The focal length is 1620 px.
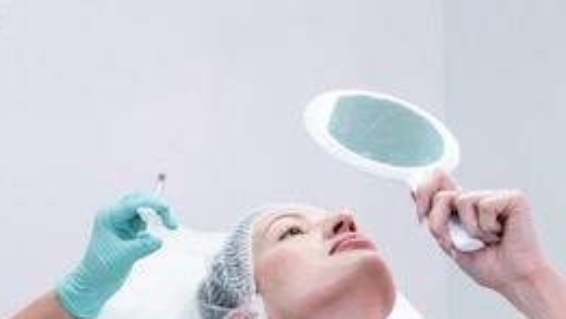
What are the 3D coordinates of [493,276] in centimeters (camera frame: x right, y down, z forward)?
(19, 11, 148)

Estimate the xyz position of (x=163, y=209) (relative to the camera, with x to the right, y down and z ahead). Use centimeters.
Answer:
(-13, 5, 171)

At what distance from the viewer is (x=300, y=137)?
250 centimetres

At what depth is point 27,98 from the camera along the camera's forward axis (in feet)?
7.34

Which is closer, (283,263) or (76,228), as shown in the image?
(283,263)

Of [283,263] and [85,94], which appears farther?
[85,94]

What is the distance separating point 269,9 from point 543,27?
41cm

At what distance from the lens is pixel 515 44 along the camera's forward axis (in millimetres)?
2459

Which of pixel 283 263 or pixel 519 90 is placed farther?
pixel 519 90

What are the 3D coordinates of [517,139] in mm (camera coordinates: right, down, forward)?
(354, -29, 2450)

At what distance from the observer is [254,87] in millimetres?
2456

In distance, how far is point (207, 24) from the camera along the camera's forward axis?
7.90 ft

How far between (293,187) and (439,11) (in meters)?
0.39

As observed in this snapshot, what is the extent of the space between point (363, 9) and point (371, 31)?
4 centimetres

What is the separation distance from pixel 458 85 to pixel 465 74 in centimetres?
2

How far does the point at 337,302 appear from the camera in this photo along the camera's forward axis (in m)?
1.79

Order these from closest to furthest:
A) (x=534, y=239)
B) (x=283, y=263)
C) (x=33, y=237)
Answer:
(x=534, y=239), (x=283, y=263), (x=33, y=237)

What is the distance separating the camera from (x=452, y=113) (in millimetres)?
2610

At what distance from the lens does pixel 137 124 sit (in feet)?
7.67

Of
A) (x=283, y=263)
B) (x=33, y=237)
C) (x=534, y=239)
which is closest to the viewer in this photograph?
(x=534, y=239)

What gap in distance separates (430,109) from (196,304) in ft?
2.71

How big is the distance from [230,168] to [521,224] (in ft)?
3.33

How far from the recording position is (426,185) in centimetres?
148
